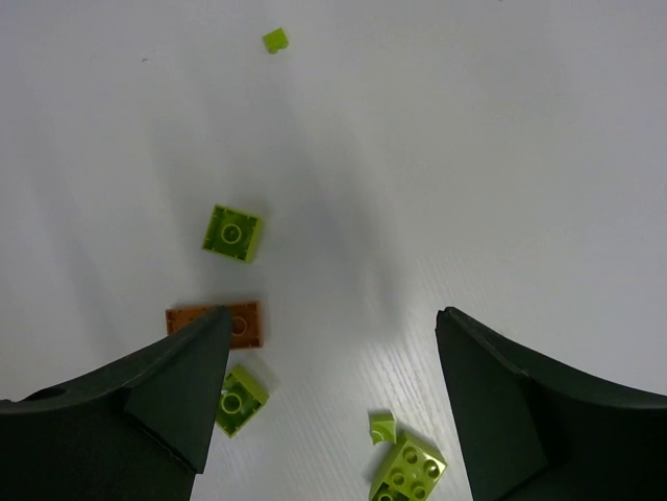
Operator: If you scatter-plot the objects' pixel coordinates on matplotlib's default y-up axes without inverting them, which of the orange-brown lego at pixel (246, 323) or the tiny yellow-green lego at pixel (383, 423) is plotted lower?
Robot: The orange-brown lego.
Operator: Cutting away the image from the bottom up, is the orange-brown lego at pixel (246, 323) gone before the tiny yellow-green lego at pixel (383, 423)?
Robot: No.
Operator: Suppose a tracker confused the two and placed the tiny yellow-green lego at pixel (383, 423) at the orange-brown lego at pixel (246, 323)'s location. In the image, is its error toward the right or left?
Robot: Left.
Operator: Suppose the robot spins its wrist half a turn around the camera's viewing axis. Would the tiny yellow-green lego at pixel (383, 423) then appear right or left of the orange-brown lego at pixel (246, 323)?
Robot: Left.
